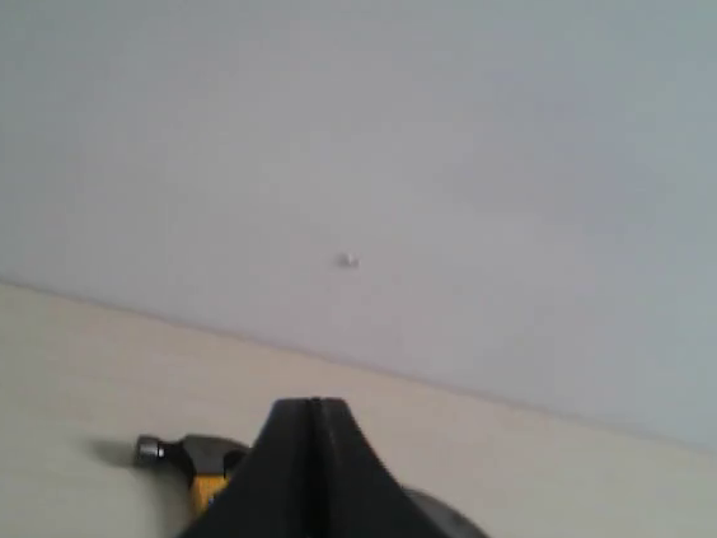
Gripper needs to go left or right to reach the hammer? left
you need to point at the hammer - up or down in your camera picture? down
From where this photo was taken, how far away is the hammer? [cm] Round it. 47 centimeters
